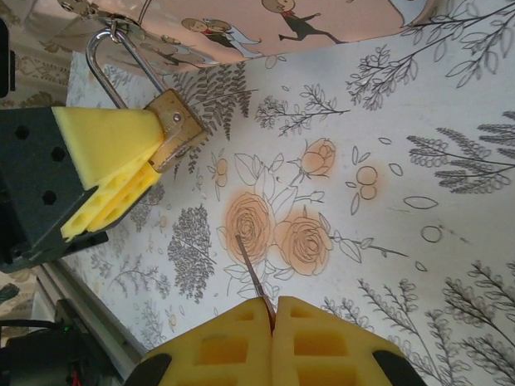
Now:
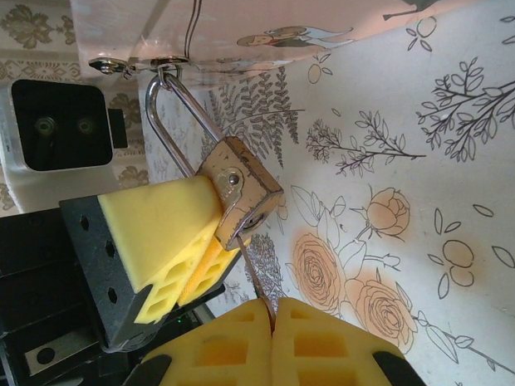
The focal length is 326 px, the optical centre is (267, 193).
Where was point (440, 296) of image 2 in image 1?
[352, 213]
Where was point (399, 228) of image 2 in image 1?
[325, 168]
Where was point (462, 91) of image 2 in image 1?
[376, 65]
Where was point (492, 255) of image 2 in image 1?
[388, 170]
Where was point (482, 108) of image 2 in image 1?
[387, 74]
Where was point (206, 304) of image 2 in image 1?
[106, 307]
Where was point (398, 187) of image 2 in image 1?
[328, 136]
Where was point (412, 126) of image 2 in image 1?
[342, 91]
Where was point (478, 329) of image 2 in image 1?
[377, 228]
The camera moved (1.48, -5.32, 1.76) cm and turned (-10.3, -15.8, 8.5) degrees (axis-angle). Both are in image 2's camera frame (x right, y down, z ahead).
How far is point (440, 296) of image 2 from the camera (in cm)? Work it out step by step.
In image 1: (352, 213)
Lens distortion: small
With the camera's turn undone = (352, 213) rotated by (10.3, 15.8, -8.5) degrees = (457, 131)
Parallax in y = 131 - 296 = -165 px
Pixels from centre = 131 - 193 = -62 px
Depth = (focal length * move down - pixels from centre * move ahead) / parallax = (326 * (-5.32) - (-62) * 1.76) / (-165) = (-1734.32 - (-109.12)) / (-165) = -1625.2 / (-165) = 9.8 cm
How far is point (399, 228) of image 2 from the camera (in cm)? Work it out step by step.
In image 1: (325, 168)
Lens distortion: small
With the camera's turn undone = (325, 168) rotated by (10.3, 15.8, -8.5) degrees = (419, 85)
Parallax in y = 85 - 228 = -143 px
Pixels from centre = 85 - 193 = -108 px
Depth = (focal length * move down - pixels from centre * move ahead) / parallax = (326 * (-5.32) - (-108) * 1.76) / (-143) = (-1734.32 - (-190.08)) / (-143) = -1544.24 / (-143) = 10.8 cm
